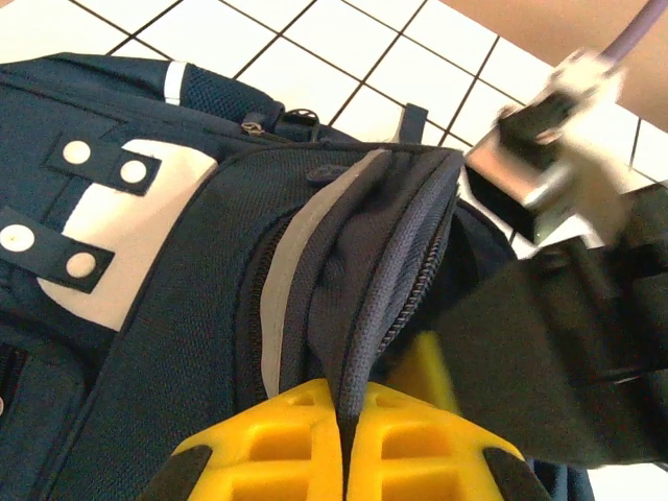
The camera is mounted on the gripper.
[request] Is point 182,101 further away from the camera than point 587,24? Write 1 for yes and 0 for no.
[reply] 0
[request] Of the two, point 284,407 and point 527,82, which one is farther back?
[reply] Point 527,82.
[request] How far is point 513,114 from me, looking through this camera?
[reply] 15.9 centimetres.
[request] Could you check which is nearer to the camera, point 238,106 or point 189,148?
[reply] Point 189,148.
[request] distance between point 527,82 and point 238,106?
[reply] 35.6 centimetres.
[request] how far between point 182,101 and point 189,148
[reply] 4.7 centimetres.
